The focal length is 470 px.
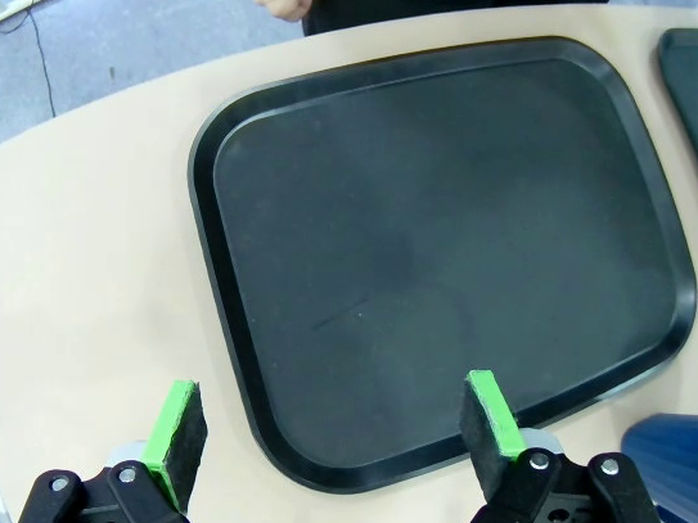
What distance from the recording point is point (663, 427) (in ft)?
0.84

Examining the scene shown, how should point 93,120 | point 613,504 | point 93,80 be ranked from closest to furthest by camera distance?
point 613,504
point 93,120
point 93,80

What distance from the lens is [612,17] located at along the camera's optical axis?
34.6cm

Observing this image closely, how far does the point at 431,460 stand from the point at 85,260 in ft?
0.85

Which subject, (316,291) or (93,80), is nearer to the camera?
(316,291)

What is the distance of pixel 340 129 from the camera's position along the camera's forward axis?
30.1 centimetres

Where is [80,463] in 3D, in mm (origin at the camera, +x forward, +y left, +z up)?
(257, 180, -137)

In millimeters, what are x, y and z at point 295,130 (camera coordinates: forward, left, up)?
(298, 35, 87)

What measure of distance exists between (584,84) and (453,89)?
118mm

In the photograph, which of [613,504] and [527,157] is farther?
[527,157]

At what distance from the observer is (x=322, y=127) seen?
0.30m

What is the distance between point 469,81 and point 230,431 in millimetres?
290

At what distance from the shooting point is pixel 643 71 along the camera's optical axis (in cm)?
33.9

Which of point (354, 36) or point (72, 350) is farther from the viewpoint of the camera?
point (354, 36)

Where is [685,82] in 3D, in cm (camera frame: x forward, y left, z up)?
(34.0, -32.5, 17.0)

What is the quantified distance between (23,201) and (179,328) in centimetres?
15.6

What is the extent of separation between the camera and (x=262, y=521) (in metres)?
0.26

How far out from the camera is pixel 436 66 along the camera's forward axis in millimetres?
310

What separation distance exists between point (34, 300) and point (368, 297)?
0.23 m

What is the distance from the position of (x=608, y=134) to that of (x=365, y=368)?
0.26m

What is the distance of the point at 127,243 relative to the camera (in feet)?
0.93

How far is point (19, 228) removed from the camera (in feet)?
0.91

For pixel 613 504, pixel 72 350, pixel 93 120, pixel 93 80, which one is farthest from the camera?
pixel 93 80
